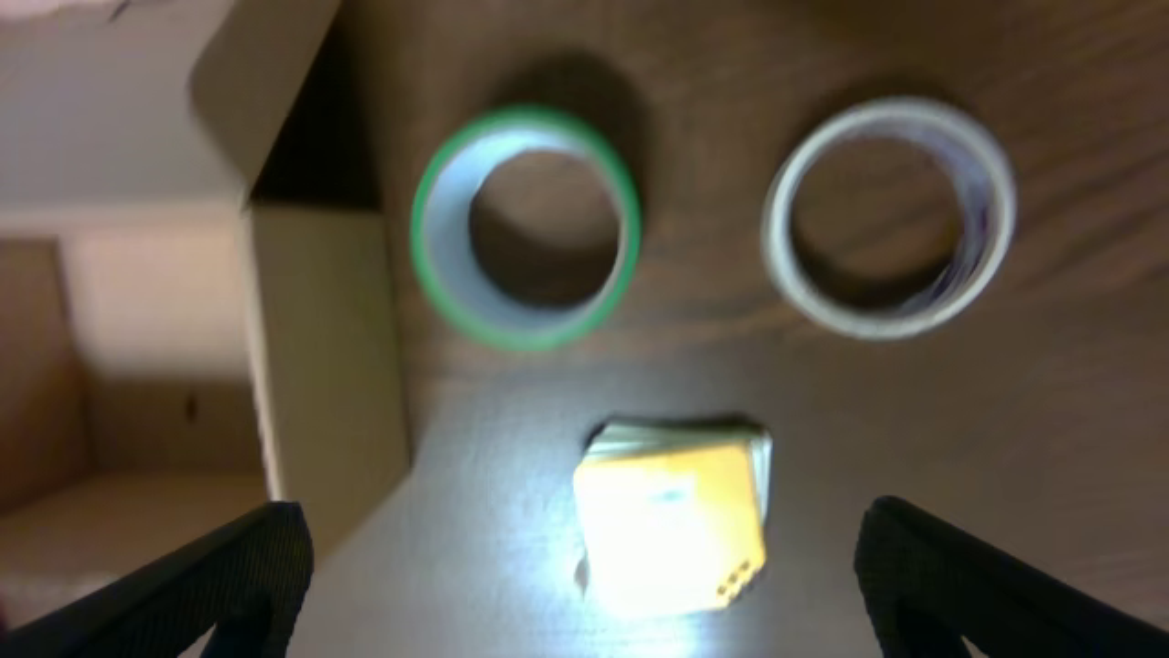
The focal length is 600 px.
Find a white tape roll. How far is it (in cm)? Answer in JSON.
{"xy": [923, 121], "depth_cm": 22.6}
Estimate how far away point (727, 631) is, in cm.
29.4
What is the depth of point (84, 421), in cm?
32.2
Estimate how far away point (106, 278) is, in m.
0.311
